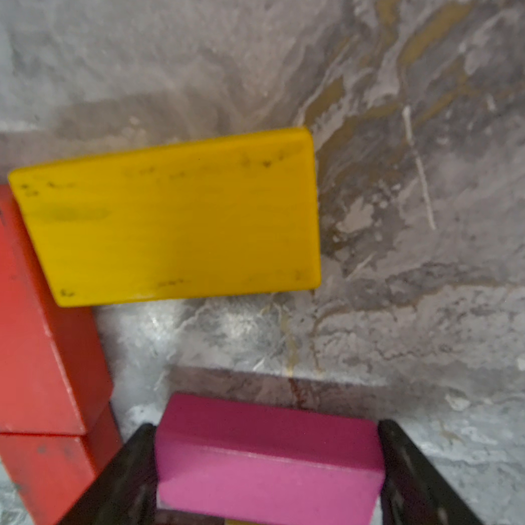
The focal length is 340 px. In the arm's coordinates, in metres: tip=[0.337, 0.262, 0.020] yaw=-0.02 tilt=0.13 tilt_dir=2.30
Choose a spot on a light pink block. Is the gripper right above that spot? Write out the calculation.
Light pink block: at (274, 466)
Where the gripper would land: (272, 443)
Error right in the image ≈ 0.001 m
Error up in the image ≈ 0.003 m
Image right, in the arm's axes = (cos(yaw), sin(yaw)) = (cos(-0.02), sin(-0.02)) = (1.000, -0.020)
Image up, in the arm's axes = (-sin(yaw), cos(yaw)) = (0.020, 1.000)
Move = error right × image right + error up × image up = 0.001 × (1.000, -0.020) + 0.003 × (0.020, 1.000) = (0.001, 0.003) m
Goal = tip + move = (0.337, 0.262) + (0.001, 0.003) = (0.338, 0.265) m
Length of the move = √(0.001² + 0.003²) = 0.003 m
Lined up (within 0.02 m)? 0.003 < 0.02, so yes
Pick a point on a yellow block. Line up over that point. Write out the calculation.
Yellow block: at (190, 220)
Where the gripper would land: (272, 443)
Error right in the image ≈ -0.015 m
Error up in the image ≈ 0.063 m
Image right, in the arm's axes = (cos(yaw), sin(yaw)) = (cos(-0.02), sin(-0.02)) = (1.000, -0.020)
Image up, in the arm's axes = (-sin(yaw), cos(yaw)) = (0.020, 1.000)
Move = error right × image right + error up × image up = -0.015 × (1.000, -0.020) + 0.063 × (0.020, 1.000) = (-0.014, 0.063) m
Goal = tip + move = (0.337, 0.262) + (-0.014, 0.063) = (0.323, 0.325) m
Length of the move = √((-0.014)² + 0.063²) = 0.065 m
Lined up before the move (within 0.02 m)? 0.065 ≥ 0.02, so no
